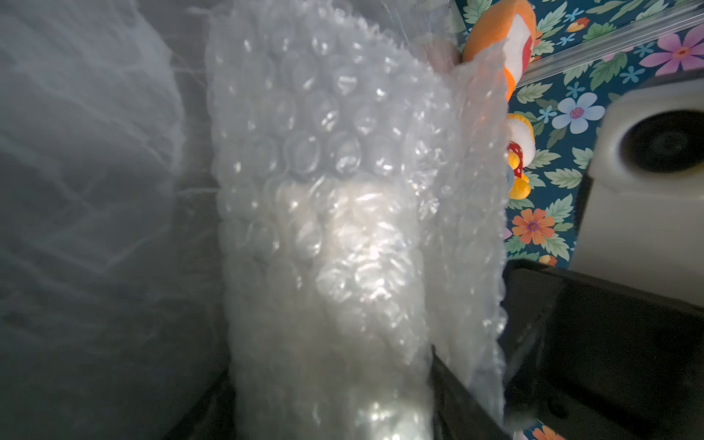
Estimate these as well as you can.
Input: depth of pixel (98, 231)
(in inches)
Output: 2.6
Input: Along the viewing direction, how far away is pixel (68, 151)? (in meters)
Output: 0.062
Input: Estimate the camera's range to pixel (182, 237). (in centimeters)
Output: 7.9
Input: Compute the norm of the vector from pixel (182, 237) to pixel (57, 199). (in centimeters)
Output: 2.8
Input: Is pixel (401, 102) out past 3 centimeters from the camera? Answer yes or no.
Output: yes
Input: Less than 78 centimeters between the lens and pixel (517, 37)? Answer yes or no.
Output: yes
